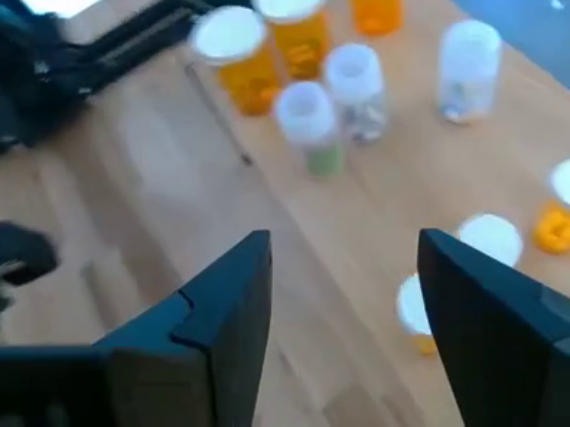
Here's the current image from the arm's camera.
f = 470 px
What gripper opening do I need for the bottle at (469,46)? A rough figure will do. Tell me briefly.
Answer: Around 33 mm across.
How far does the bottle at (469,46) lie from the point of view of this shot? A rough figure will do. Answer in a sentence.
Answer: I'd estimate 260 mm.
